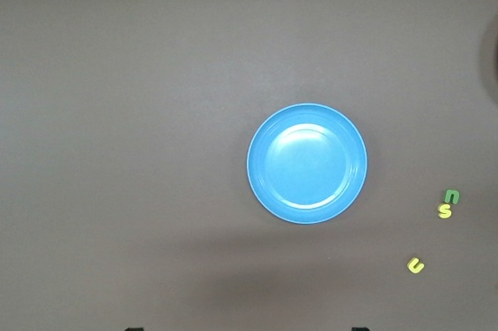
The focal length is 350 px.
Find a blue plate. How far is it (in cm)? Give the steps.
Location: (307, 164)
Opposite edges: (264, 206), (350, 120)
Size in the image = √((350 - 264)² + (206 - 120)²) = 122 px
Real size ≈ 19.8 cm
Distance from the camera = focal length × real size / size in the image = 350 × 19.8 / 122 = 56.8 cm
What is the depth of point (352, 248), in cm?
62.1
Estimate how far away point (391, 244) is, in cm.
62.0
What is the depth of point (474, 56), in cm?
57.2
